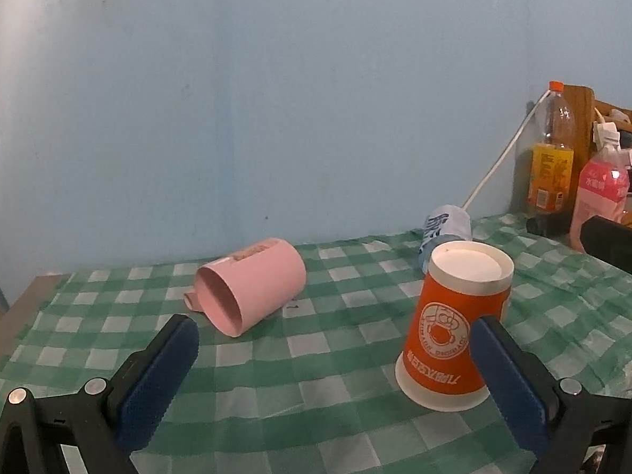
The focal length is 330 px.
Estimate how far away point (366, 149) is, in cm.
46.4
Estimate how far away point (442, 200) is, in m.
0.53
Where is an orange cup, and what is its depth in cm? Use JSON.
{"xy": [468, 279], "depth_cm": 18.2}
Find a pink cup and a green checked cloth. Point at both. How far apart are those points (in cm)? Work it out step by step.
Pink cup: pixel (241, 288), depth: about 26.7 cm
Green checked cloth: pixel (291, 442), depth: about 18.2 cm
Difference in the image plane: about 10.4 cm
Depth difference = 26.7 - 18.2 = 8.5 cm
Straight-line distance = sqrt(difference in the image plane^2 + depth difference^2) = sqrt(10.4^2 + 8.5^2) = 13.4 cm
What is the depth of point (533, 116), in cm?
53.4
